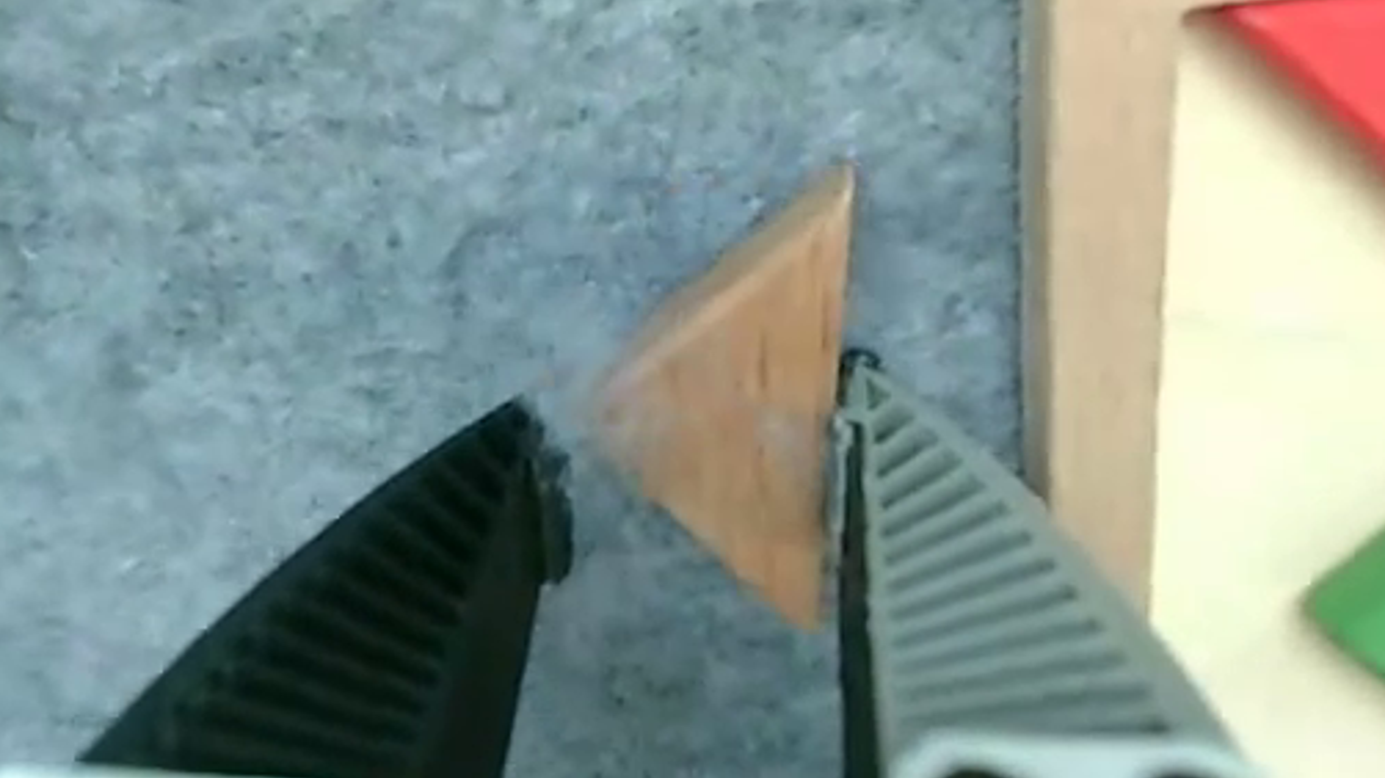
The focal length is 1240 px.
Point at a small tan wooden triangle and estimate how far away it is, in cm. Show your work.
Location: (735, 382)
Opposite edges: (601, 379), (835, 396)
Apparent span = √((835 - 601)² + (396 - 379)²) = 235 px
True span ≈ 2.1 cm
Distance from the camera = focal length · true span / apparent span = 1240 · 2.1 / 235 = 11.1 cm
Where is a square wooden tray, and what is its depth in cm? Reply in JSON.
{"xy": [1088, 120], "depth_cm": 9.9}
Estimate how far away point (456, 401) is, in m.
0.119
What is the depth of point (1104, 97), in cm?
9.8
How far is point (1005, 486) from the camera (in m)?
0.102
